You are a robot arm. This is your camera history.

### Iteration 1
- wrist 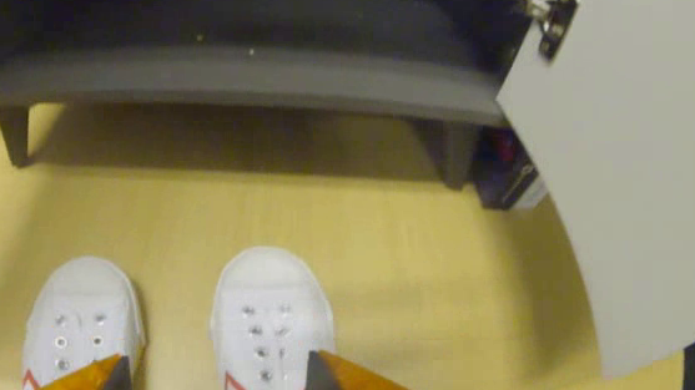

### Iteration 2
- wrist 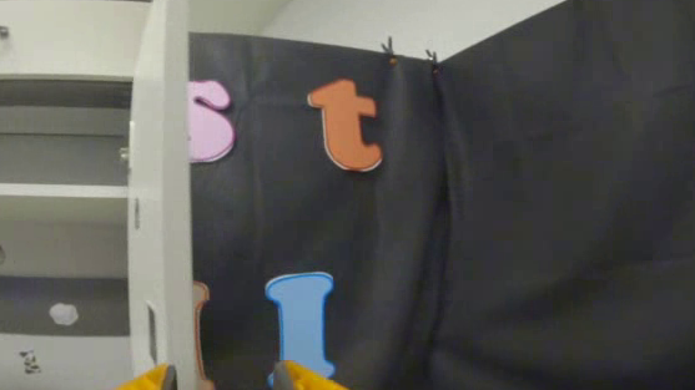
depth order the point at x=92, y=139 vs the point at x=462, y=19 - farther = The point at x=462, y=19.
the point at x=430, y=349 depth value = 0.95 m.
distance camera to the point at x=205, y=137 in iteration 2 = 0.84 m.
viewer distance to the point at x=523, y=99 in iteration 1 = 0.31 m.
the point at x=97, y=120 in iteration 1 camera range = 0.39 m.
